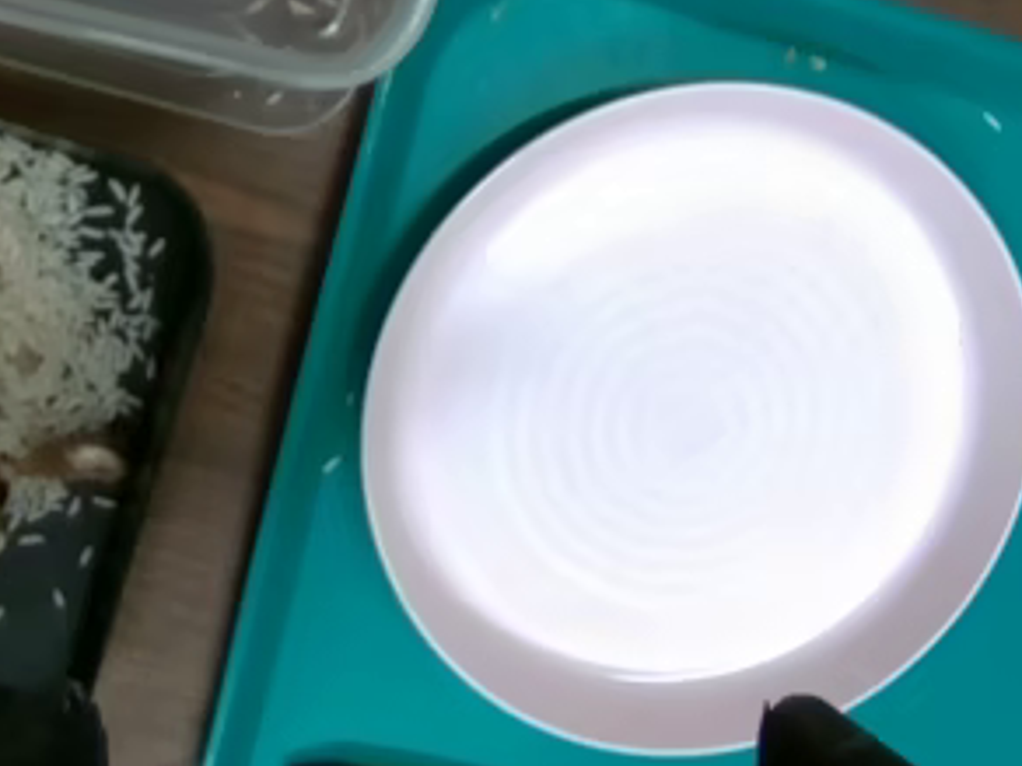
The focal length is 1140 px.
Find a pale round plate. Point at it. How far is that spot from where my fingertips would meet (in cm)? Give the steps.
Where the fingertips would meet: at (422, 741), depth ≈ 9.5 cm
Pale round plate: at (698, 435), depth ≈ 31.7 cm
Ahead = object depth - fingertip depth = 31.7 - 9.5 = 22.2 cm
Right of the fingertips ≈ 7.4 cm
Down from the fingertips ≈ -0.7 cm
Straight-line distance = √(ahead² + right² + down²) = √(22.2² + 7.4² + (-0.7)²) = 23.4 cm
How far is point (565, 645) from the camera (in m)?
0.325
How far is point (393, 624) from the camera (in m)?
0.327
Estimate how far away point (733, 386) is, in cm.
31.5
